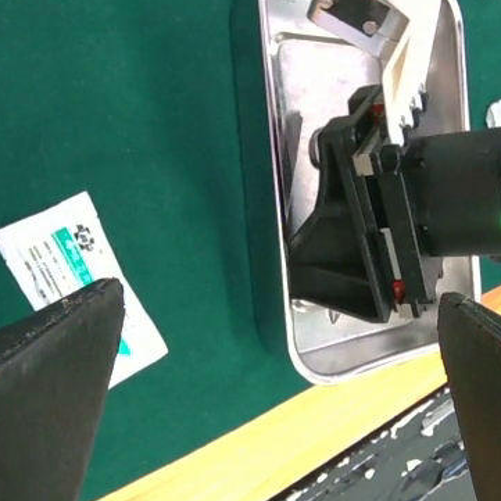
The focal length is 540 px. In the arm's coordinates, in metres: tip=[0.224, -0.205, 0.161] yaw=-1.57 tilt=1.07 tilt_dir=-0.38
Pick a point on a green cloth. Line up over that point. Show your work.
Green cloth: pixel (29, 49)
Going straight down, the gripper lands at: (115, 284)
Offset right in the picture ≈ -0.047 m
Offset up in the picture ≈ 0.109 m
Picture right, in the arm's axes = (cos(yaw), sin(yaw)) = (cos(-1.57), sin(-1.57)) = (0.001, -1.000)
Picture up, in the arm's axes = (-sin(yaw), cos(yaw)) = (1.000, 0.001)
Move = offset right × picture right + offset up × picture up = -0.047 × (0.001, -1.000) + 0.109 × (1.000, 0.001) = (0.109, 0.047) m
Target = tip + move = (0.224, -0.205) + (0.109, 0.047) = (0.333, -0.158) m
Length of the move = √(0.109² + 0.047²) = 0.119 m
Lined up already (within 0.02 m)? 0.119 ≥ 0.02, so no
